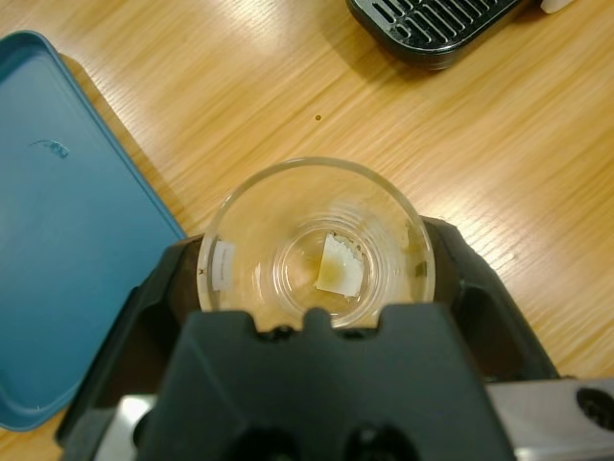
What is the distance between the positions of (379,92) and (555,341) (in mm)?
174

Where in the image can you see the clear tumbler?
(317, 245)

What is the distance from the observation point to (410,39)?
148mm

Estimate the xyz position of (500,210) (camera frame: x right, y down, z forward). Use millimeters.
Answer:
(107, -22, 163)

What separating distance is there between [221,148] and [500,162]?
168mm

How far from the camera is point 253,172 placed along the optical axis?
0.581ft

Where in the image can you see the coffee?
[338,280]

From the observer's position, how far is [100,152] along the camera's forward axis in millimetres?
186

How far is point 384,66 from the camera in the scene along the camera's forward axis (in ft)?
0.575

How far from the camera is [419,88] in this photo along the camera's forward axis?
0.565 feet

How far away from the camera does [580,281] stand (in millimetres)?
155

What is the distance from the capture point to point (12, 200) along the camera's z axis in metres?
0.190

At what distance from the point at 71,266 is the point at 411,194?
219 mm

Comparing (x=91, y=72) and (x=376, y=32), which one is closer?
(x=376, y=32)

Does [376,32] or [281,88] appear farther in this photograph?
[281,88]

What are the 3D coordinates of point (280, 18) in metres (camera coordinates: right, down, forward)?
(-0.021, -0.149, 0.183)

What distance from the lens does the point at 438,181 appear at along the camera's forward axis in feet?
0.547

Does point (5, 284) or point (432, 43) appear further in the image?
point (5, 284)

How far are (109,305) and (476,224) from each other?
22.7 cm
